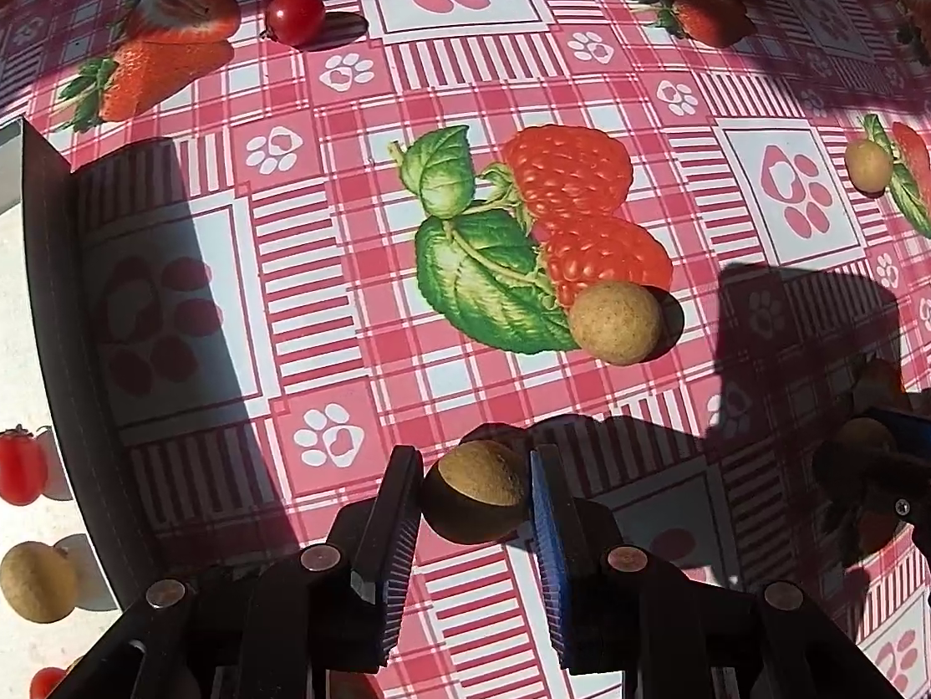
1. What is the true 3D distance from the tan round fruit @ (612, 318) to the brown fruit @ (477, 491)? Answer in a sentence.
The straight-line distance between the tan round fruit @ (612, 318) and the brown fruit @ (477, 491) is 0.06 meters.
2. What's the camera's distance to the brown fruit @ (477, 491)? Answer in a sentence.
The distance between the lens and the brown fruit @ (477, 491) is 0.11 meters.
